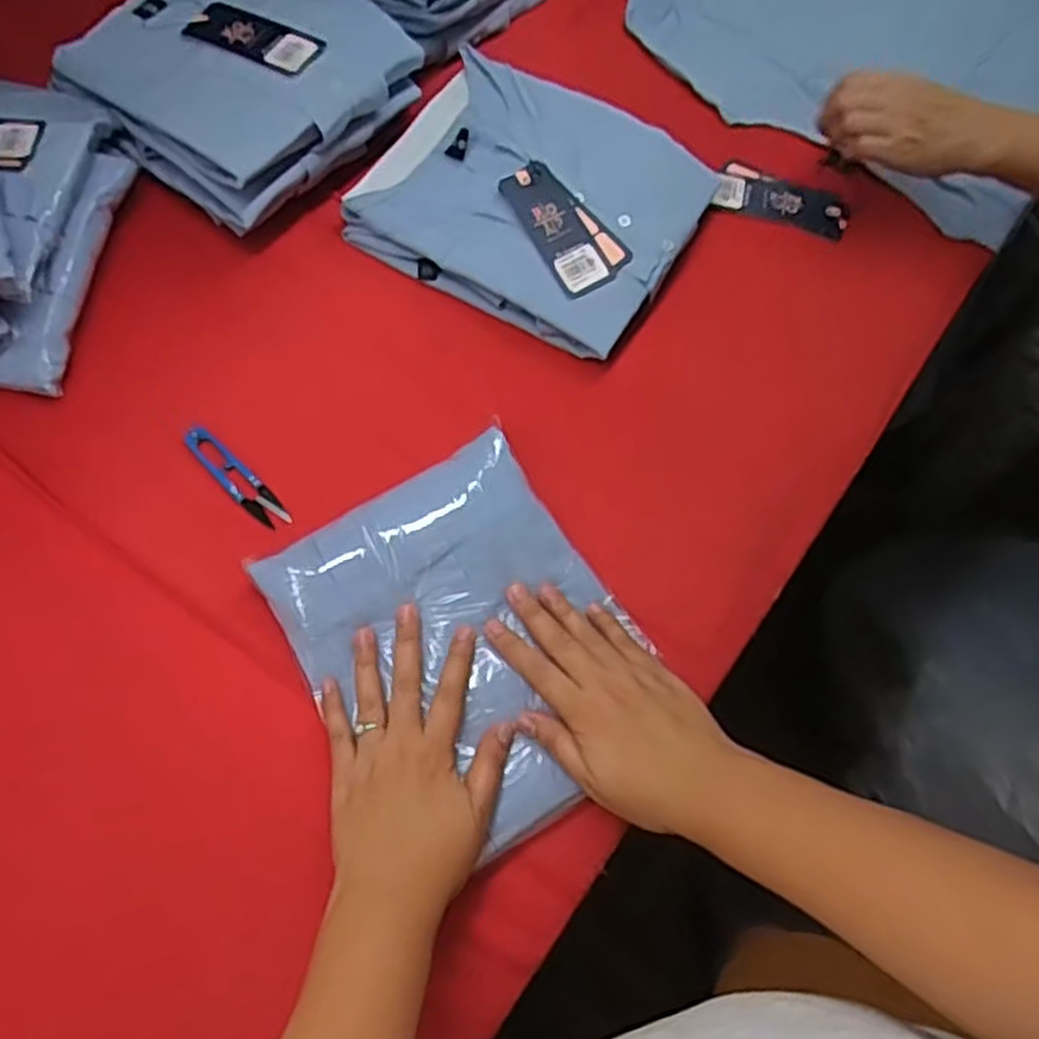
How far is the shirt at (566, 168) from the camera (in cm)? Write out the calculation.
Edges: (395, 141), (669, 271)
Actual size ≈ 25.4 cm
Size in the image = √((669 - 395)² + (271 - 141)²) = 303 px
Focal length ≈ 830 px
Distance = focal length · actual size / size in the image = 830 · 25.4 / 303 = 69.6 cm
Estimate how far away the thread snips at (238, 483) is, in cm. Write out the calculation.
Edges: (190, 427), (288, 524)
Actual size ≈ 10.4 cm
Size in the image = √((288 - 190)² + (524 - 427)²) = 138 px
Distance = focal length · actual size / size in the image = 830 · 10.4 / 138 = 62.6 cm
